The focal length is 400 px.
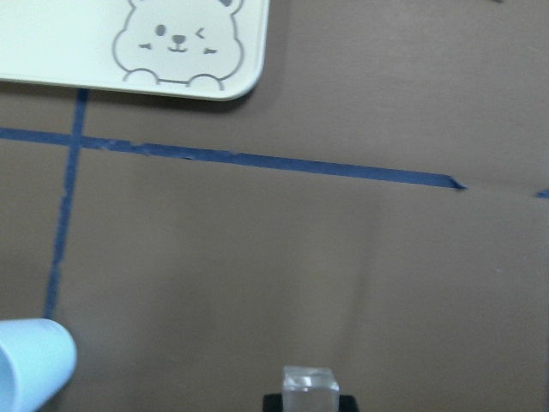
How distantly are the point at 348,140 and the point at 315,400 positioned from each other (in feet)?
0.695

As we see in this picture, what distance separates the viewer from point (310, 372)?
20.3 centimetres

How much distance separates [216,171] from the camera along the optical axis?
32.8 cm

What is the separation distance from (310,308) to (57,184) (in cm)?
23.5

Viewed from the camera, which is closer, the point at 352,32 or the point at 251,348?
the point at 251,348

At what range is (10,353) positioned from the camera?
243 millimetres

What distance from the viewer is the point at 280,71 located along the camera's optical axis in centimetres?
33.4

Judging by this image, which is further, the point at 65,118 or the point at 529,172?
the point at 65,118

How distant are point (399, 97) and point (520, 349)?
0.217 m

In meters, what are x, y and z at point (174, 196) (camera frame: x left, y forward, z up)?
(0.083, 0.328, 0.007)

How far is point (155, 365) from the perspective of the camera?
0.315 meters

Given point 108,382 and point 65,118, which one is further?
point 65,118

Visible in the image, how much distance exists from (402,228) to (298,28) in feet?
0.619

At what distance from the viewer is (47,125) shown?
0.340 meters

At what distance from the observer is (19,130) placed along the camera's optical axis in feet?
1.121

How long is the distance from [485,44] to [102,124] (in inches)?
12.89

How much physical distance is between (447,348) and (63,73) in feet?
1.272

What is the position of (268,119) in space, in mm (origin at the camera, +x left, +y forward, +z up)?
(6, 330, 71)

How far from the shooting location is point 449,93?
0.324 meters

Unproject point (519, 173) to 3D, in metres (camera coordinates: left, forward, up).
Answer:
(-0.193, 0.314, 0.024)

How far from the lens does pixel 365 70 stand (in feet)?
1.082
